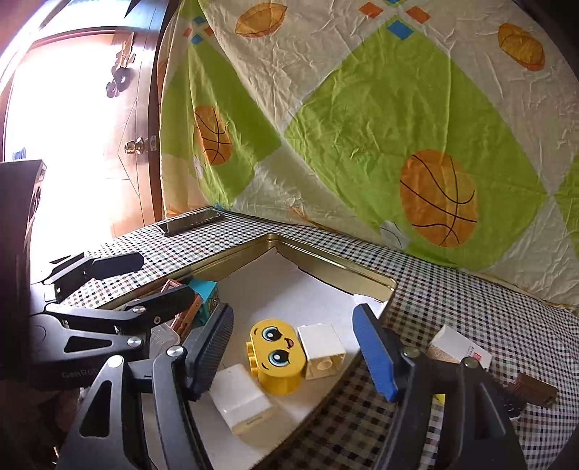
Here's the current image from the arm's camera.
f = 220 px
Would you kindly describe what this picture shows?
A black gripper reaches over a gold-rimmed tray holding small objects on a checked tablecloth, with a basketball-patterned cloth hanging behind and a door to the left.
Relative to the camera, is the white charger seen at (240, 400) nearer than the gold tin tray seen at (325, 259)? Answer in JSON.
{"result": true}
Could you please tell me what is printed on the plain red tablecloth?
The tablecloth isn't plain red; it has a small black and white check pattern.
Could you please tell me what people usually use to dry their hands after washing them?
A towel.
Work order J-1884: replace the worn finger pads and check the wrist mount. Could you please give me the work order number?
J-1884
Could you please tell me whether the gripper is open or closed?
It is open.
